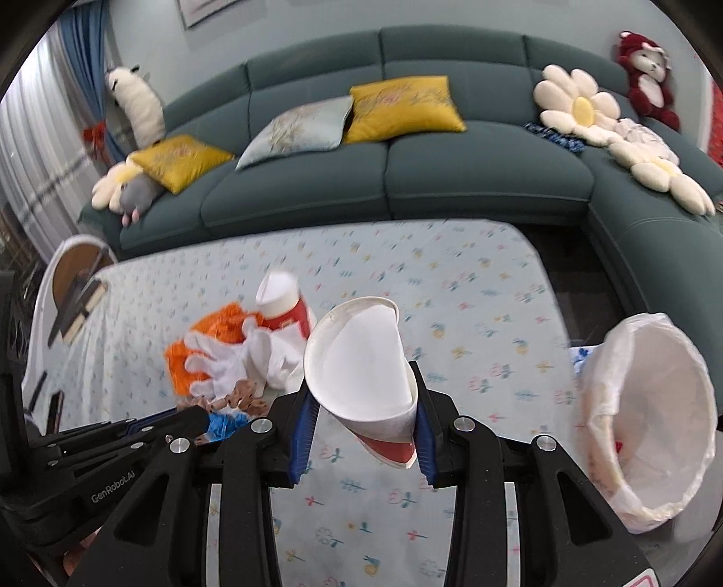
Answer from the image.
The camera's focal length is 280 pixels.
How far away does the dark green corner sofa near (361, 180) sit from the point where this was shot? about 0.779 m
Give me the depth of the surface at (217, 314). about 0.344 m
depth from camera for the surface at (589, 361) about 0.233 m
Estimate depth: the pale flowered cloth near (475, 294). about 0.330 m
